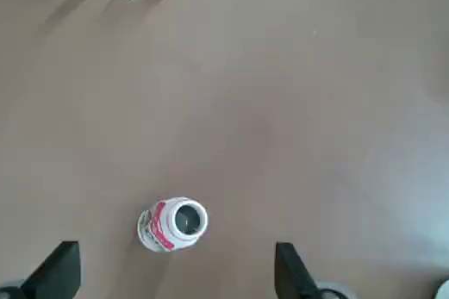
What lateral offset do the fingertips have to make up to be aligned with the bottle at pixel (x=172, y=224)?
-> Left 19 millimeters
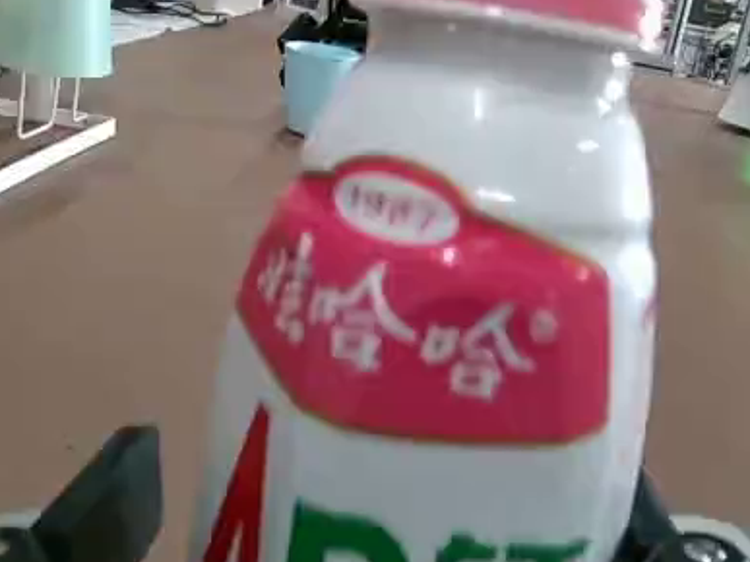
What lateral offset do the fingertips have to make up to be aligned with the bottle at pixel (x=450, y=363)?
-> Right 13 millimeters
